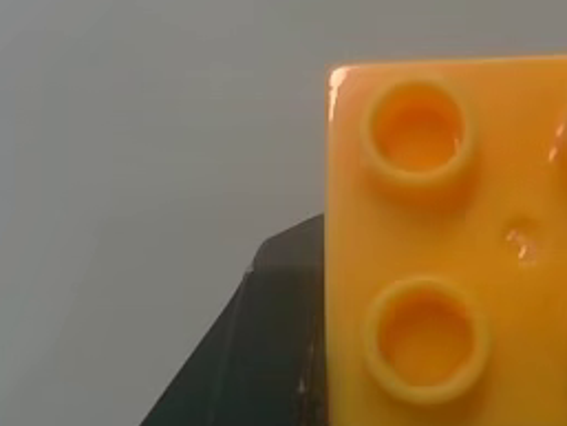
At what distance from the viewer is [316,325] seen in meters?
0.07

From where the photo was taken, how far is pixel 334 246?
0.07 m

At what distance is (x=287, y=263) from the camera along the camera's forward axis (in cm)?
8.4

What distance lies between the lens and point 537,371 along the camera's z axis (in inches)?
2.76

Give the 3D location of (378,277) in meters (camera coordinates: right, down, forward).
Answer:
(0.008, 0.005, 0.073)

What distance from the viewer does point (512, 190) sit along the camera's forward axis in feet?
0.24

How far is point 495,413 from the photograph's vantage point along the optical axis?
2.78 inches

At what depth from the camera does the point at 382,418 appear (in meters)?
0.07

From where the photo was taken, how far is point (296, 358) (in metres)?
0.07

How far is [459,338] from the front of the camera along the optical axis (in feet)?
0.23
